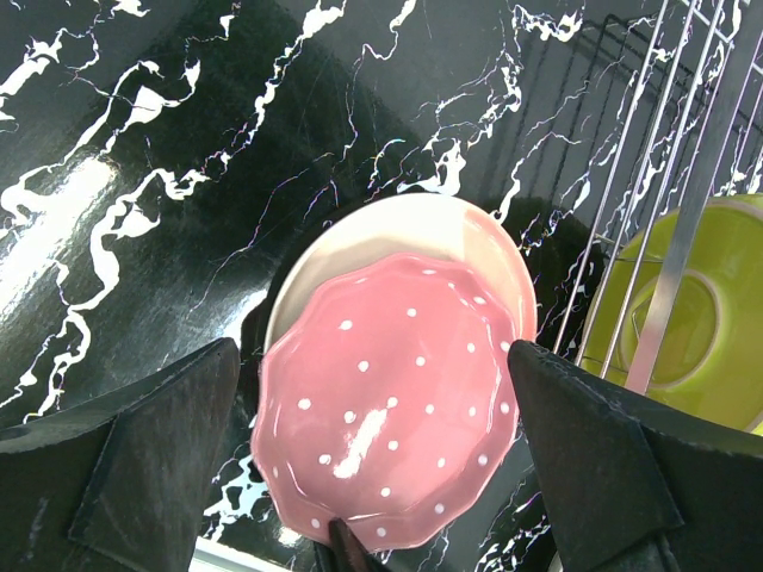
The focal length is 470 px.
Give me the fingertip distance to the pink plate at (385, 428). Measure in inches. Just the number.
6.8

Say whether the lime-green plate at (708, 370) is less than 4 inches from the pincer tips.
no

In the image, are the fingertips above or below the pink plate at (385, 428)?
above

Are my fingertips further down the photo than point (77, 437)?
no

